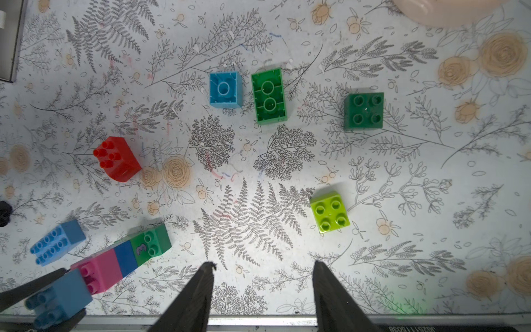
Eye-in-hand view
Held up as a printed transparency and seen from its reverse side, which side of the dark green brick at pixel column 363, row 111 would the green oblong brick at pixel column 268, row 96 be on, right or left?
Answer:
right
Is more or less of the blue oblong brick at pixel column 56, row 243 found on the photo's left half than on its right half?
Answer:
more
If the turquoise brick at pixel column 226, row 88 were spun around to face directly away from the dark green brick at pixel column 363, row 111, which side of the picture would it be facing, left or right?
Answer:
left
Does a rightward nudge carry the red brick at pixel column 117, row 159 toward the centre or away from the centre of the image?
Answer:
toward the centre
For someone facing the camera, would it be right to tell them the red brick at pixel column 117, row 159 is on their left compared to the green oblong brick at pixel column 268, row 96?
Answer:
no
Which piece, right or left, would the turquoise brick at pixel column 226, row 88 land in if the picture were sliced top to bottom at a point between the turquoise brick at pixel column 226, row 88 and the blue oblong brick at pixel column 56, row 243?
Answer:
right
